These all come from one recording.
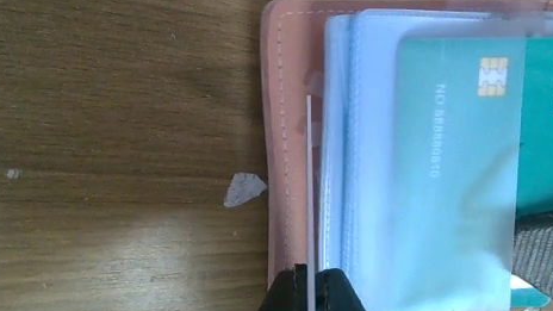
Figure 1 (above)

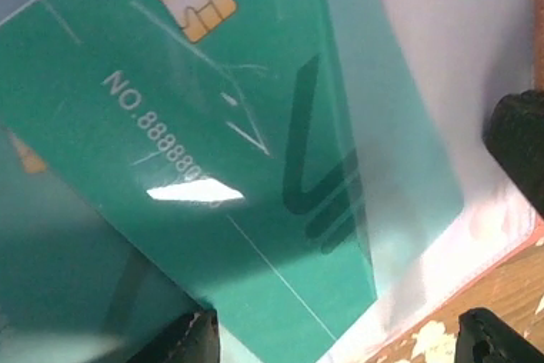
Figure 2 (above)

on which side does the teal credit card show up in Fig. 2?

Left

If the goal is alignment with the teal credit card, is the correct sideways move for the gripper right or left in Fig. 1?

Right

